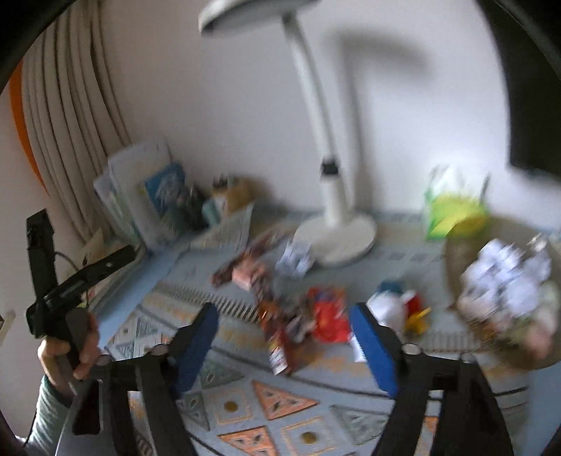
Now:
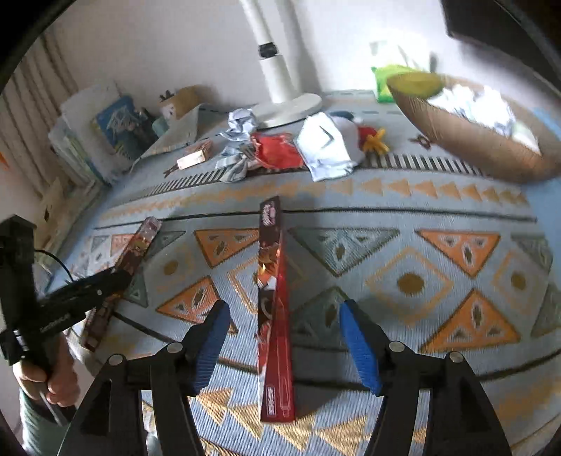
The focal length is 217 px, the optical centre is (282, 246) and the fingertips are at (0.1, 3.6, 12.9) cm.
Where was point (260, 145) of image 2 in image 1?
[318, 311]
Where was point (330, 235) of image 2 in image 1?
[361, 416]
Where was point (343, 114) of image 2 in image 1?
[393, 287]
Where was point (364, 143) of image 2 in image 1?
[408, 319]
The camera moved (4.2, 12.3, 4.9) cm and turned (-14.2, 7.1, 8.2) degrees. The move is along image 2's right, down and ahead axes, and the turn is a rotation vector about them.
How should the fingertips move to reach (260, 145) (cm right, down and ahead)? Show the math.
In image 1: (318, 311)
Lens distortion: too large to triangulate
Estimated depth ≈ 21.8 cm
Right of the camera ≈ -2.4 cm
Down from the camera ≈ -11.1 cm
From the fingertips = (right, down, depth) - fingertips = (-2.4, -11.1, 21.8) - (0.1, 3.6, 12.9) = (-2.5, -14.7, 8.9) cm
Would closing now pinch that exact spot? no
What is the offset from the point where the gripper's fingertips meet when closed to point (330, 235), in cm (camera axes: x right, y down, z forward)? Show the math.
In image 1: (361, 416)
Lens distortion: too large to triangulate
Estimated depth ≈ 15.6 cm
Right of the camera = (x - centre x) * depth / focal length = (330 - 282) * 15.6 / 217 = 3.5 cm
Down from the camera = (y - centre y) * depth / focal length = (235 - 246) * 15.6 / 217 = -0.8 cm
From the fingertips = (right, down, depth) - fingertips = (3.5, -0.8, 15.6) - (0.1, 3.6, 12.9) = (3.4, -4.4, 2.7) cm
Would closing now pinch that exact spot? no
